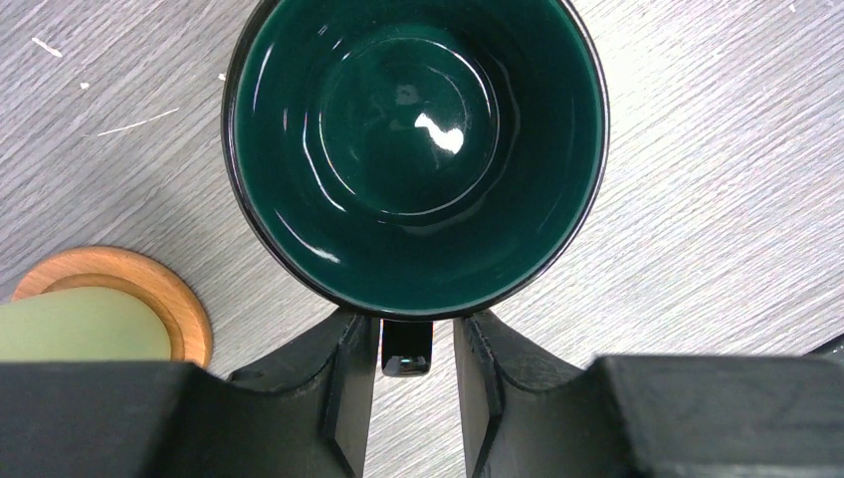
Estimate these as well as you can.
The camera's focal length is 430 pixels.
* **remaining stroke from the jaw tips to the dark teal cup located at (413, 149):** 5 centimeters.
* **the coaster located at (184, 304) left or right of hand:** Left.
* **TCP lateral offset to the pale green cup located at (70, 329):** Left by 13 centimeters.
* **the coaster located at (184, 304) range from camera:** 20 centimeters.
